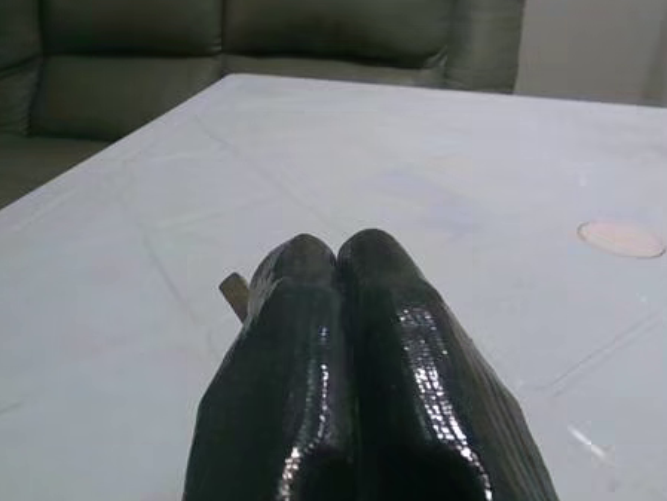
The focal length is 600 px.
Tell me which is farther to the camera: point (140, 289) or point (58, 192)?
point (58, 192)

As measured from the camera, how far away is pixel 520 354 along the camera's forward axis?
0.860 ft

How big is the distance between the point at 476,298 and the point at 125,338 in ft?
0.545

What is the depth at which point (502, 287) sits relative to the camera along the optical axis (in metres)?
0.314

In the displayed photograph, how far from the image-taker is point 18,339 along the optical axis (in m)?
0.241

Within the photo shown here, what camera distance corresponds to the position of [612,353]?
10.55 inches

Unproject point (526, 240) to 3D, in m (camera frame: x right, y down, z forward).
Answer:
(0.113, -0.006, 0.367)

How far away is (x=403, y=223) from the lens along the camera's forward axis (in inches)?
14.85

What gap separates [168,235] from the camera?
339mm

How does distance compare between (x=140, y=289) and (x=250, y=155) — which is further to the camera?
(x=250, y=155)

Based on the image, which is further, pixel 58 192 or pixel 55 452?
pixel 58 192

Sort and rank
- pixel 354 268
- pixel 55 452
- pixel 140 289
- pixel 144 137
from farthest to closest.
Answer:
pixel 144 137 → pixel 140 289 → pixel 55 452 → pixel 354 268

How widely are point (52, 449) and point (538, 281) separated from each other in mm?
242

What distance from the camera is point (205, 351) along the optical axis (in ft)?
0.801

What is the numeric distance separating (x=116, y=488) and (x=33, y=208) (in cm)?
24.0

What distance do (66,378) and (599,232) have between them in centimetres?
31.5

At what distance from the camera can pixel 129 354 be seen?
0.238 metres

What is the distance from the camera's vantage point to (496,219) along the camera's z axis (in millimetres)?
392

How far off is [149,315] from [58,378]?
5.2 cm

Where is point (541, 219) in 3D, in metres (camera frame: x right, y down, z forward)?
(0.132, -0.020, 0.396)

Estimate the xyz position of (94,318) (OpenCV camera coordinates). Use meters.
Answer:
(-0.105, 0.030, 0.259)

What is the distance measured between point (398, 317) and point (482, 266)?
273mm

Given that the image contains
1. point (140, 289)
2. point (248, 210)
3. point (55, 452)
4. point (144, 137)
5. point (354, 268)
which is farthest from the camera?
point (144, 137)
